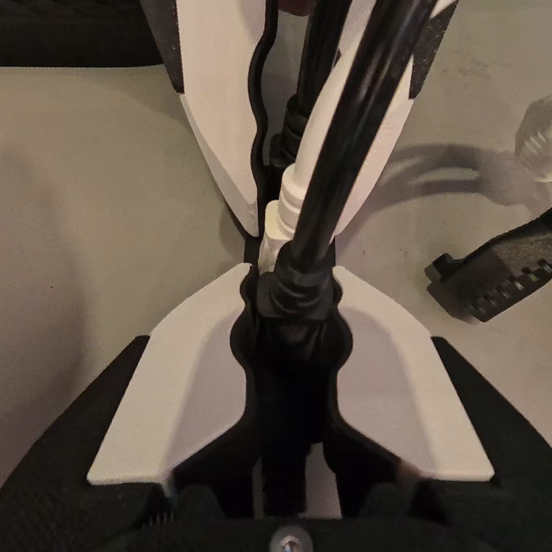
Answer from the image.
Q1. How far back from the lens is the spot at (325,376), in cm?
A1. 12.4 centimeters.

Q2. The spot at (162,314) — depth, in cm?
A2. Roughly 16.6 centimeters from the viewpoint.

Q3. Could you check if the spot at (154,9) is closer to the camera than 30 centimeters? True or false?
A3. True.

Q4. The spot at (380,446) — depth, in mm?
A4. About 65 millimeters from the camera.

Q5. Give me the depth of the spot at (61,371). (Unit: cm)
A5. The camera is 15.4 centimeters from the spot at (61,371).

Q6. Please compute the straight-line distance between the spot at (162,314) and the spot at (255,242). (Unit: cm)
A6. Roughly 5.4 centimeters in a straight line.

